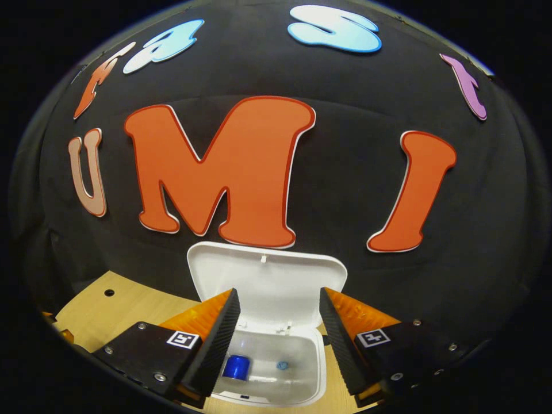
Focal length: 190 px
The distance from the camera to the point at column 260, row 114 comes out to 25.3 cm.
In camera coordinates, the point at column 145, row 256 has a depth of 44.3 cm.
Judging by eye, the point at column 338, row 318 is 9.0 cm from the camera.
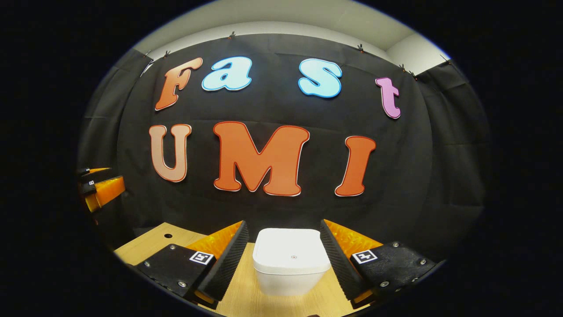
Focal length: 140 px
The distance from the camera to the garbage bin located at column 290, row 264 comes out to 25.6 cm.
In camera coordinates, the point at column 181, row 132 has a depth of 50.2 cm.
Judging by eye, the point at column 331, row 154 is 55.2 cm from the camera.
